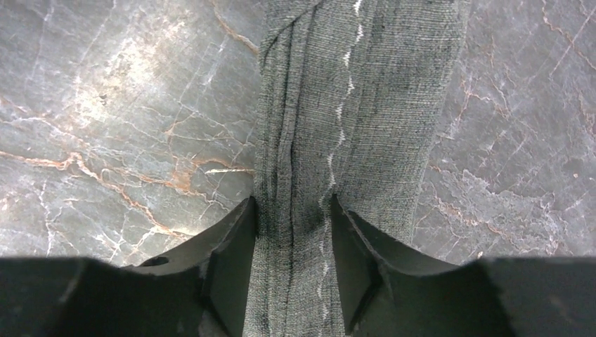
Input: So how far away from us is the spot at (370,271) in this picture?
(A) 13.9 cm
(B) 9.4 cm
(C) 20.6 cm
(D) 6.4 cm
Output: (D) 6.4 cm
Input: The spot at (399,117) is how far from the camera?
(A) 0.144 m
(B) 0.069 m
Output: (A) 0.144 m
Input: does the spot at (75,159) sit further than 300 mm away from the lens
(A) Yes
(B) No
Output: (B) No
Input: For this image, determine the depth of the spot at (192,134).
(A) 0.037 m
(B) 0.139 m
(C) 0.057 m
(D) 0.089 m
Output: (B) 0.139 m
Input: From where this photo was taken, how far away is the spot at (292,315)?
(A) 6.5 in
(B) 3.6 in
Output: (A) 6.5 in
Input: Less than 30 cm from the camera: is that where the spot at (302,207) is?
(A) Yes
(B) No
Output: (A) Yes
